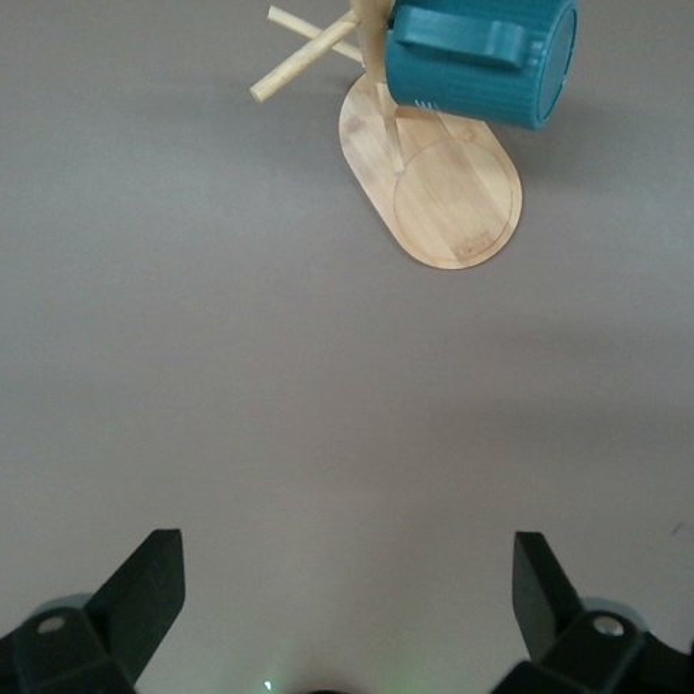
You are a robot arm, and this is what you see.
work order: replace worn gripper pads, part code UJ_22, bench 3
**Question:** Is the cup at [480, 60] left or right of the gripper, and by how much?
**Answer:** right: 6.4 cm

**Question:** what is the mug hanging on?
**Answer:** a wooden mug rack

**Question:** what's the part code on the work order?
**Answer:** the part code is UJ_22.

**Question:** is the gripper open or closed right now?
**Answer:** the gripper is open, with its two jaws spread wide apart.

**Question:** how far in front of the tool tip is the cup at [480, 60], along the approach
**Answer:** 16.4 cm

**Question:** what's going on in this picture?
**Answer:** a robot gripper's black jaws are open over a plain grey surface, with a blue mug hanging on a wooden mug rack near the top.

